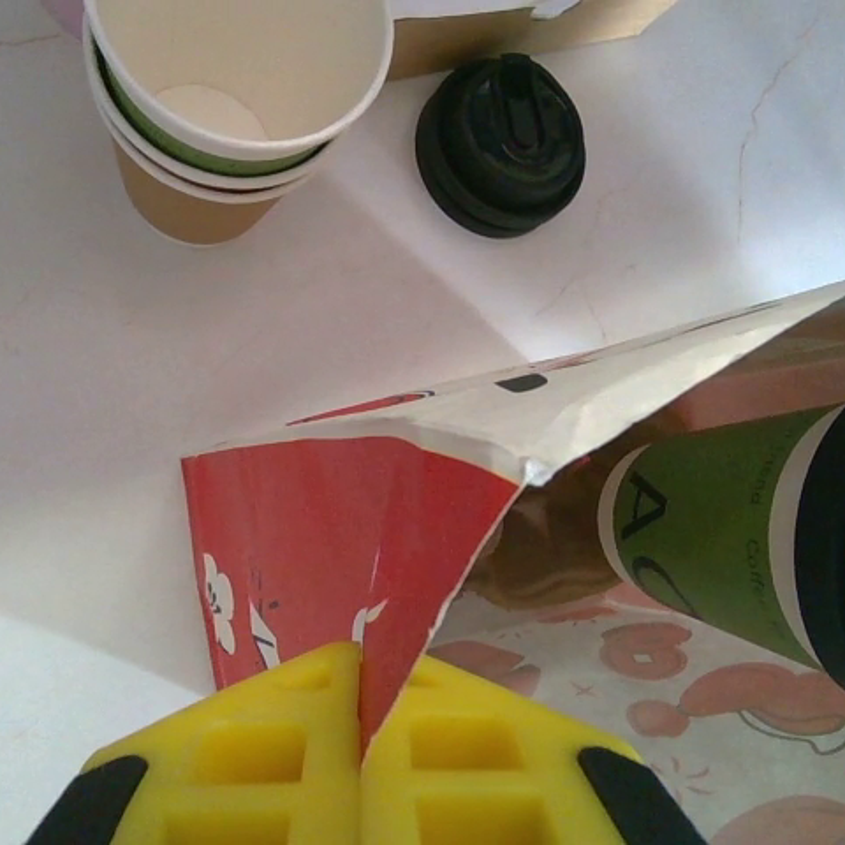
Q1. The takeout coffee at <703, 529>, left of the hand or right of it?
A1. Right

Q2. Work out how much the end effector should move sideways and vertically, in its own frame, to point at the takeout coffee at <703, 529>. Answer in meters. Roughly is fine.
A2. 0.10 m right, 0.04 m down

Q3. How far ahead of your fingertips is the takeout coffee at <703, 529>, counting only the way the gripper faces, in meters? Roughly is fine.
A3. 0.10 m

